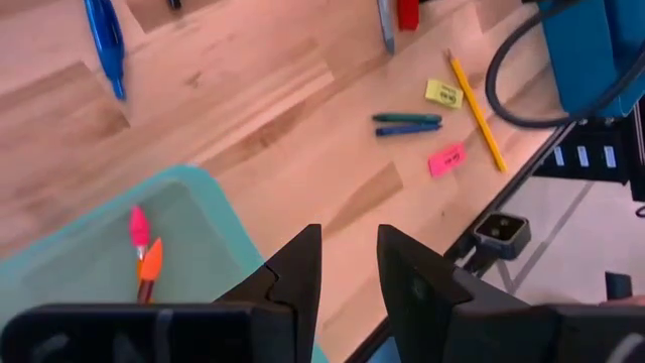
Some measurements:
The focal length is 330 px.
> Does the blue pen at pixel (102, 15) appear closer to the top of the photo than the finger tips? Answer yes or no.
Yes
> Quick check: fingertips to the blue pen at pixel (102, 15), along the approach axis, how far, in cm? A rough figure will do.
Around 11 cm
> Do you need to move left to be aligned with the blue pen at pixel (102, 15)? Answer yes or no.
Yes
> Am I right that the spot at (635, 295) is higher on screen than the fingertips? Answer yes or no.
No
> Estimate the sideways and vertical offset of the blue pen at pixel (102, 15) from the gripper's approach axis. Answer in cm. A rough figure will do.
Left by 14 cm, then up by 8 cm
